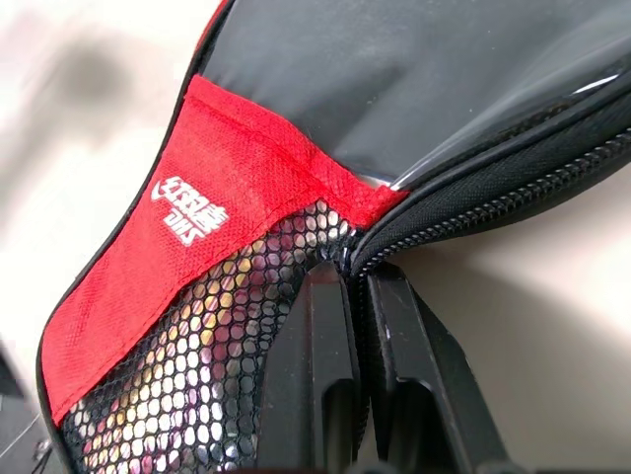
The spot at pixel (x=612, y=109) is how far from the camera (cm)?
Looks like 6.1 cm.

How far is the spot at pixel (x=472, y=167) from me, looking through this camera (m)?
0.071 m or so.

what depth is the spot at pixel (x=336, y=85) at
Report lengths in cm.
About 11.0 cm from the camera.

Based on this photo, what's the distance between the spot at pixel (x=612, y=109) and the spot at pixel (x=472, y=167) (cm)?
Approximately 2.2 cm.

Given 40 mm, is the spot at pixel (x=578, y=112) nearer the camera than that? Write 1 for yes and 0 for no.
0

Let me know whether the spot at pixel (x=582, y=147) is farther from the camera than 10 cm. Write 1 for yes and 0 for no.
0

